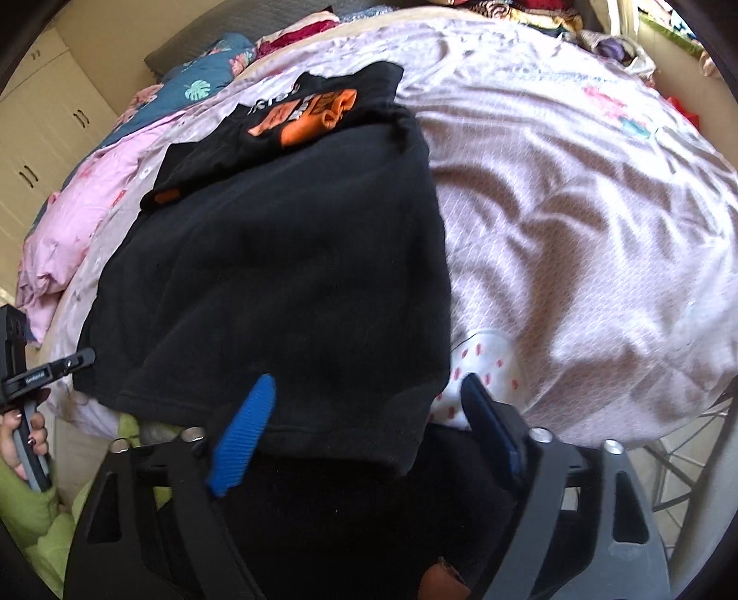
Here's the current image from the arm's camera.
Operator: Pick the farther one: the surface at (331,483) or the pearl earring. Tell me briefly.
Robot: I don't see any pearl earring in this image.
Operator: Give the pixel coordinates of the blue leaf-print pillow.
Robot: (202,87)
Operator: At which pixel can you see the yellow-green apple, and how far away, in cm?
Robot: This image doesn't seem to have a yellow-green apple in it.
